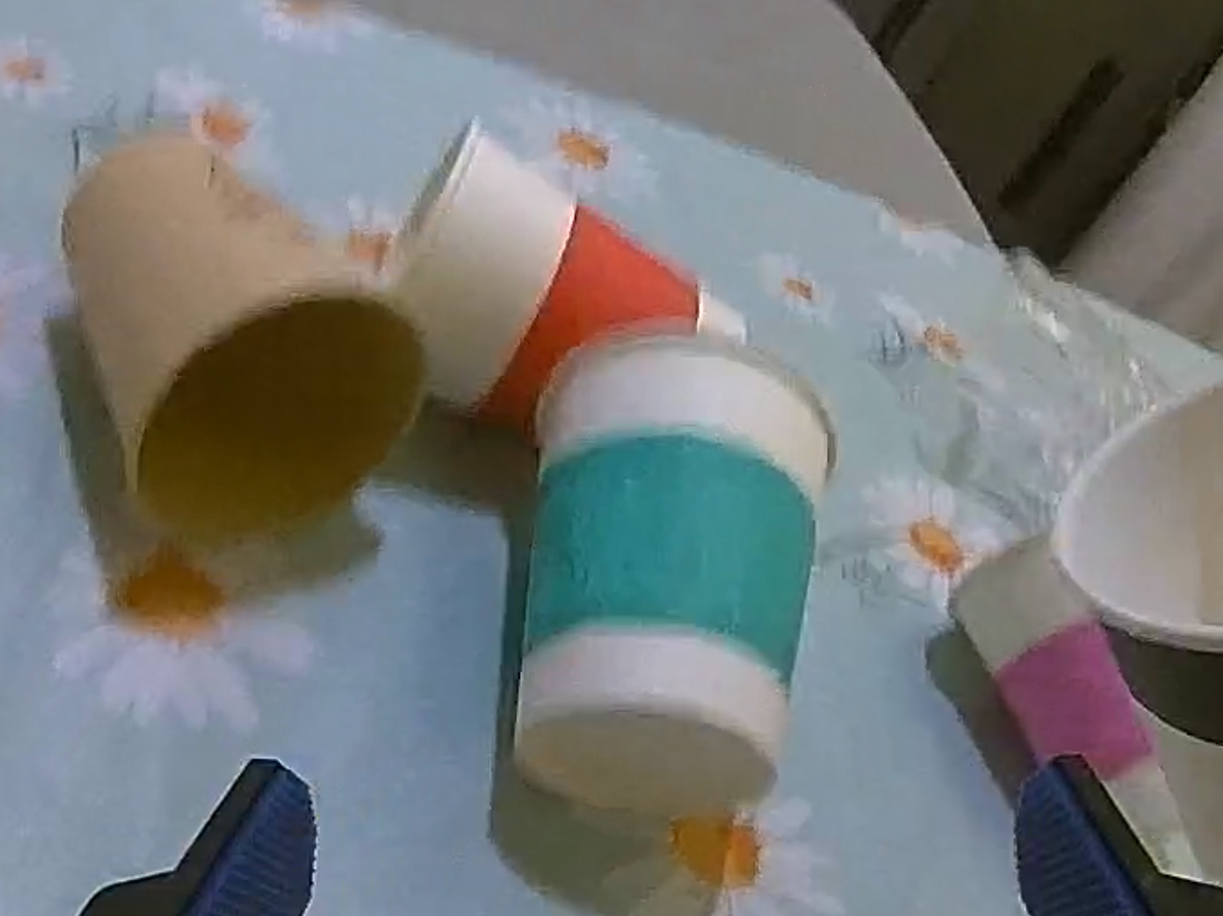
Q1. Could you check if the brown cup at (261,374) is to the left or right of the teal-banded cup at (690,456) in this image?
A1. left

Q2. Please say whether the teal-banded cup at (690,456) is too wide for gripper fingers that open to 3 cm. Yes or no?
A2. Yes

